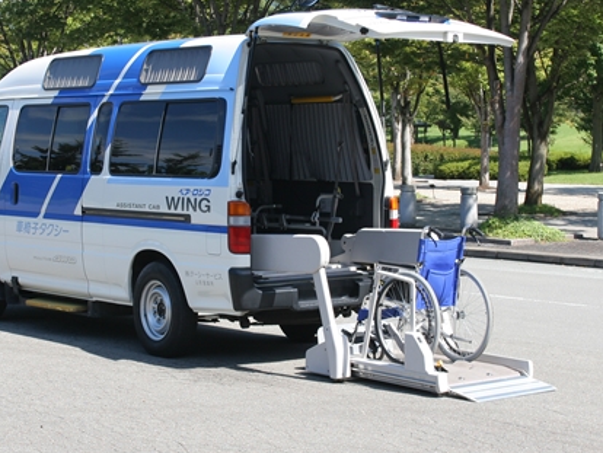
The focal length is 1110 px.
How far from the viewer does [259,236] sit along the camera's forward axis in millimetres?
8638

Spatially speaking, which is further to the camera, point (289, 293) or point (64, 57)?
point (64, 57)

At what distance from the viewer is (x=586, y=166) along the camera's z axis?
52668mm

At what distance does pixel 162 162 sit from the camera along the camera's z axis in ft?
29.5

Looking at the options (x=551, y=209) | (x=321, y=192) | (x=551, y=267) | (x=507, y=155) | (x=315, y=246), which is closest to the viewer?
(x=315, y=246)

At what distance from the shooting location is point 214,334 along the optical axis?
10619 mm

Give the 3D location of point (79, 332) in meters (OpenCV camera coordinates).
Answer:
(-2.12, 1.02, 10.59)

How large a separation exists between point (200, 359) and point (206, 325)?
216 cm

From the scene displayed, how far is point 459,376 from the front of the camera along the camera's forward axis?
321 inches

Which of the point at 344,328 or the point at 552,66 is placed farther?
the point at 552,66

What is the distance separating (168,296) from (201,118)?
1.45 meters

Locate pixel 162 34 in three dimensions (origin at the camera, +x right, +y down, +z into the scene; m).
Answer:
(-3.40, -4.71, 26.96)

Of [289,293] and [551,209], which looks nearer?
[289,293]

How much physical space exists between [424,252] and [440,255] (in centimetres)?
15

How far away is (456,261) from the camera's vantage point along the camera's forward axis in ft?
27.2

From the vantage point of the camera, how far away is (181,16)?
26146mm

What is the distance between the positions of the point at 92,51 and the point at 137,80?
2.70ft

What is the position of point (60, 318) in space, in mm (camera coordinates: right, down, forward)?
(-2515, 960, 11532)

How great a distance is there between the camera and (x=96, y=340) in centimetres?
1013

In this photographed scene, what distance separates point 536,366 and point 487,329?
94cm

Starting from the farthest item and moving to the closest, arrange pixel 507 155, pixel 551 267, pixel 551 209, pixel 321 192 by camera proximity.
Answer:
1. pixel 551 209
2. pixel 507 155
3. pixel 551 267
4. pixel 321 192

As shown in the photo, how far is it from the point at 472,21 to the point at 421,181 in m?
24.0

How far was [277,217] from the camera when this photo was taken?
980 cm
